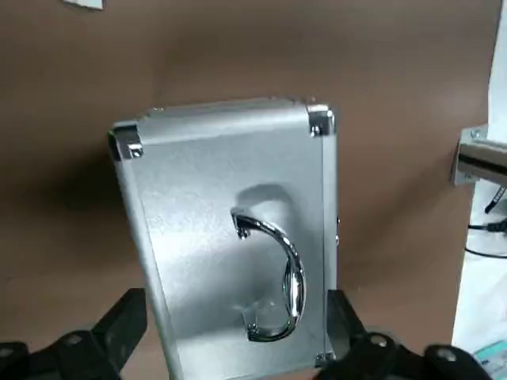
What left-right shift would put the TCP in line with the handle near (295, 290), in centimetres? 3.8 centimetres to the right
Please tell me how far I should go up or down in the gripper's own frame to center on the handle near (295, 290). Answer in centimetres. 3.1 centimetres down
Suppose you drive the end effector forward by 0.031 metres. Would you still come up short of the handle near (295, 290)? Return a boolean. true
